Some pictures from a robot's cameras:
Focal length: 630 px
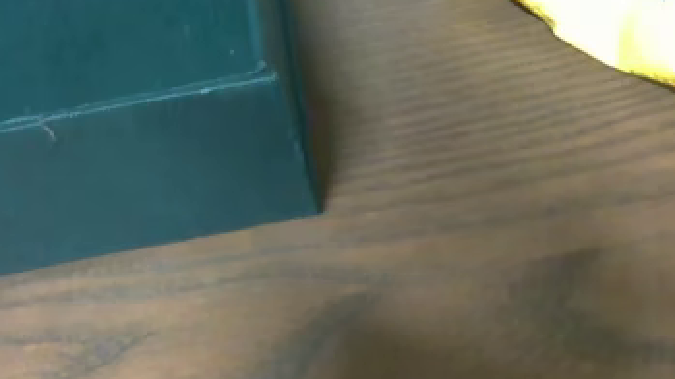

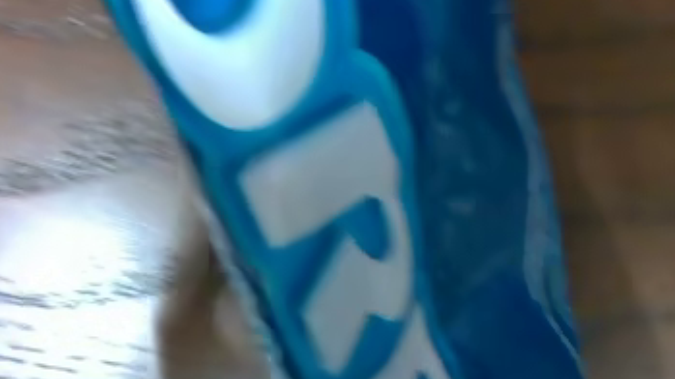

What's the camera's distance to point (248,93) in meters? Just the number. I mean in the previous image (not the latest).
0.167
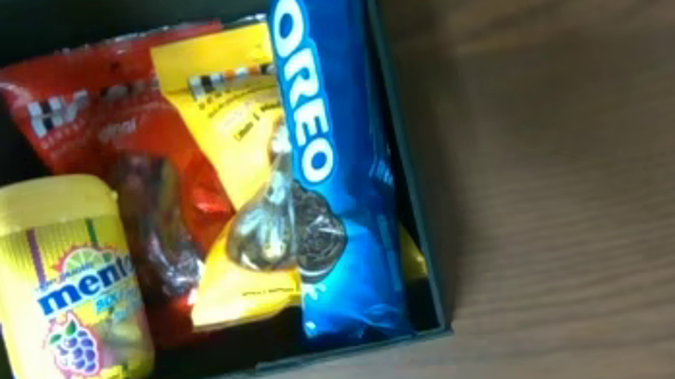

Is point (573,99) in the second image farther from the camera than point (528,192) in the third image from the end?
No
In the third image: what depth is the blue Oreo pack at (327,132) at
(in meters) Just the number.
0.253
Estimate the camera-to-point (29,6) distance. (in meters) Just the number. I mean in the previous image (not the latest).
0.099
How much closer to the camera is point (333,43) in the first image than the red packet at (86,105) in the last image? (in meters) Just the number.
0.044
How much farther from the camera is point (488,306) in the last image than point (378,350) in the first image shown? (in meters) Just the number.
0.107
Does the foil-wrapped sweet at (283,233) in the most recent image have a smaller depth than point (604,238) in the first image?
No
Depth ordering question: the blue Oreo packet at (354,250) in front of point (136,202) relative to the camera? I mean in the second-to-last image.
Yes
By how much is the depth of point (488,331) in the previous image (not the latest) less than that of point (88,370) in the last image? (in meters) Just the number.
0.179
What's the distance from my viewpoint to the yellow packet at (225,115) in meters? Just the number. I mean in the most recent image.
0.304
